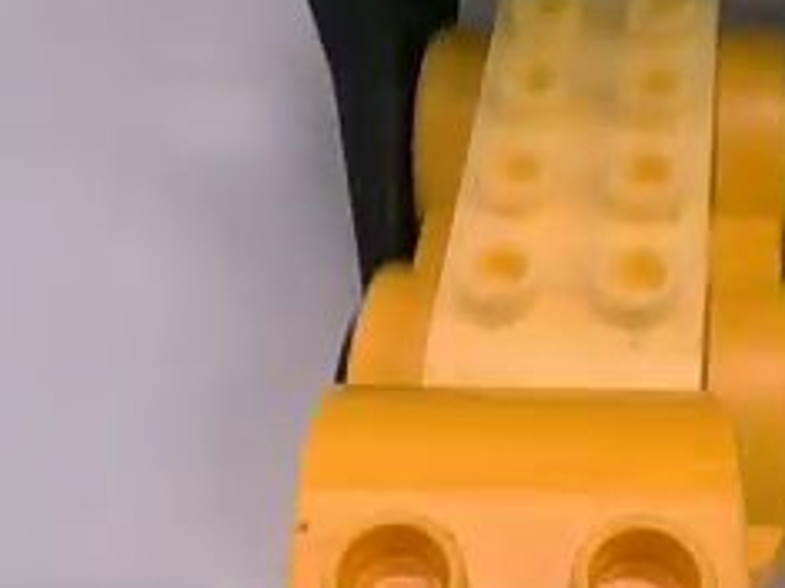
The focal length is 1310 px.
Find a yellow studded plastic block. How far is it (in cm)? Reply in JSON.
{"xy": [572, 278], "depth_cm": 15.1}
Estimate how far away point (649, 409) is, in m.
0.101
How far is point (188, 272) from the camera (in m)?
0.211
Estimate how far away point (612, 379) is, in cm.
14.2
